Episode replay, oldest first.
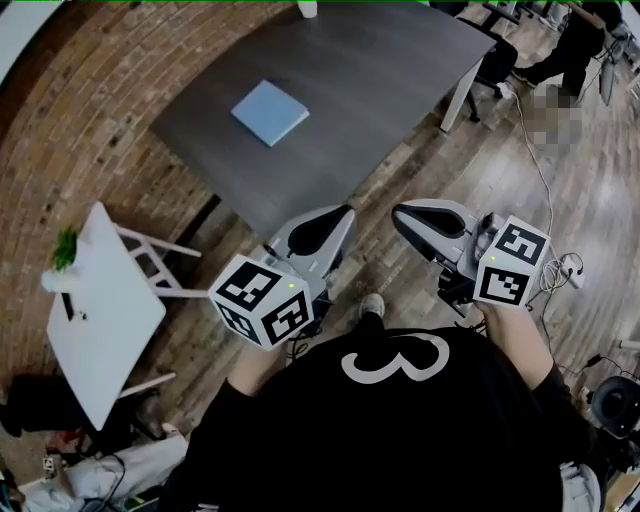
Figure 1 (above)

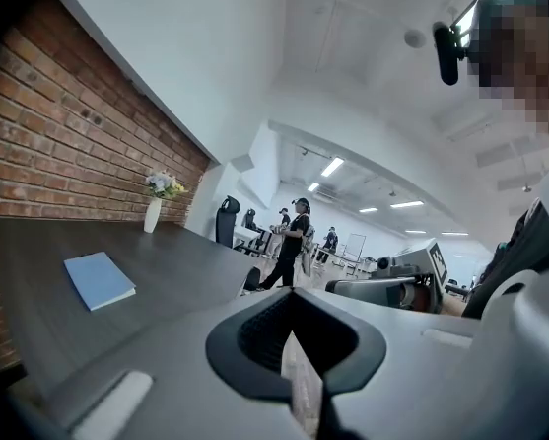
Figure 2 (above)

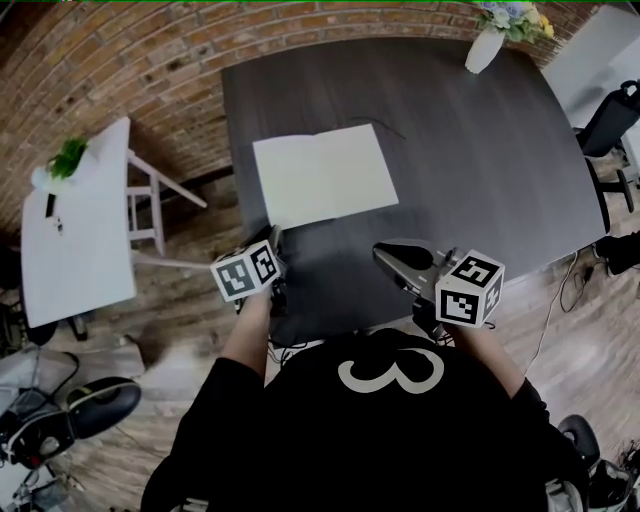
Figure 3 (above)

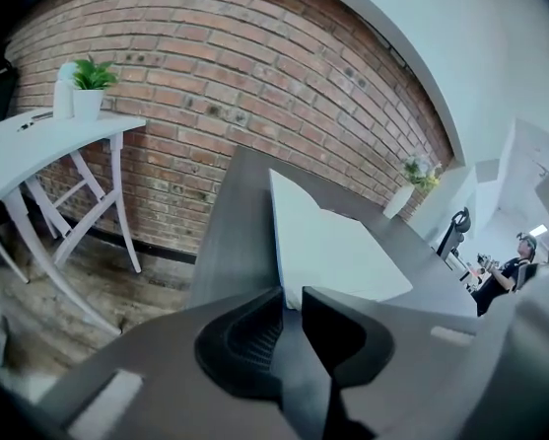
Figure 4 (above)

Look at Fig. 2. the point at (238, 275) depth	29.2 inches
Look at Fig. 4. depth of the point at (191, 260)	33.0 inches
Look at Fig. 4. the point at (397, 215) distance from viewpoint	33.7 inches
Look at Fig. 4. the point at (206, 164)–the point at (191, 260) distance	23.7 inches
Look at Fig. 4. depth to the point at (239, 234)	7.1 inches
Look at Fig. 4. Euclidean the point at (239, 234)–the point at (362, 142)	26.7 inches
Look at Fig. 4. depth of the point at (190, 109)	16.0 inches
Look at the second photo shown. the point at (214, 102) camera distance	33.9 inches
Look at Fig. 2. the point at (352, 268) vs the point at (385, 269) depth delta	168.5 inches
